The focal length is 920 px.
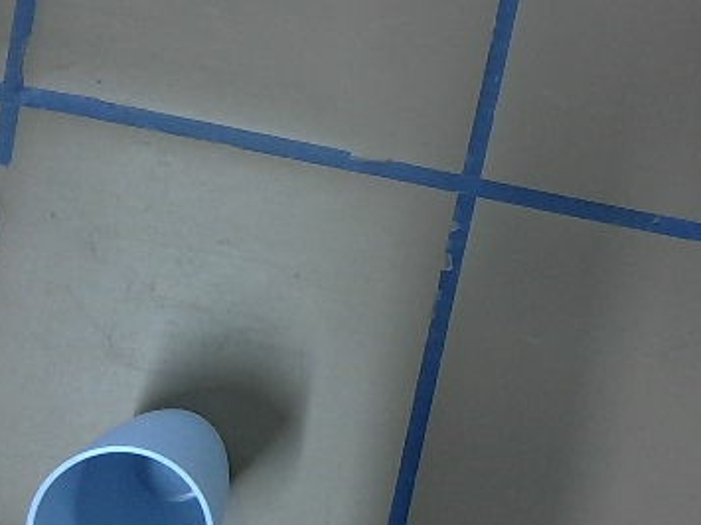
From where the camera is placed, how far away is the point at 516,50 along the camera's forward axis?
1.530ft

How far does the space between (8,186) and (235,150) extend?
0.387 ft

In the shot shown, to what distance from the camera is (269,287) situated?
0.48 metres

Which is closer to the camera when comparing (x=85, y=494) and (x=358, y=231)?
(x=85, y=494)

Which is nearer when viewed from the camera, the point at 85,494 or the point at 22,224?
the point at 85,494

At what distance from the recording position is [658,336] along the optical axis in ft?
1.58

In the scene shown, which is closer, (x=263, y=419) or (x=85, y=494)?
(x=85, y=494)

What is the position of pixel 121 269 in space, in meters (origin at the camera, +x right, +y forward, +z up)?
(-0.119, 0.486, -0.003)

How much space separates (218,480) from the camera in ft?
1.47

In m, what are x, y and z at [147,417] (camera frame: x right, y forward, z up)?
(-0.102, 0.473, -0.078)

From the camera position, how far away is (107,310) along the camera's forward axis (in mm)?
489

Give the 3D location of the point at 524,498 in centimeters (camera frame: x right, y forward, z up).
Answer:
(9.4, 49.5, -12.7)

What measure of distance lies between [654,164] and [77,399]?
328mm

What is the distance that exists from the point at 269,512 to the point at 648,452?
0.21 meters

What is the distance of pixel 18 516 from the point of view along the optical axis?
50.4 cm

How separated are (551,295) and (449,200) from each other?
0.07 m

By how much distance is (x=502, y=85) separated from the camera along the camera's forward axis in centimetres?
46.9

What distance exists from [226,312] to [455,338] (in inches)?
4.78

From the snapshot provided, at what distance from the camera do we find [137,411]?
495mm

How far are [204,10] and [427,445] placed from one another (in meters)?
0.26

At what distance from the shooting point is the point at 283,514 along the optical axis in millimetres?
499
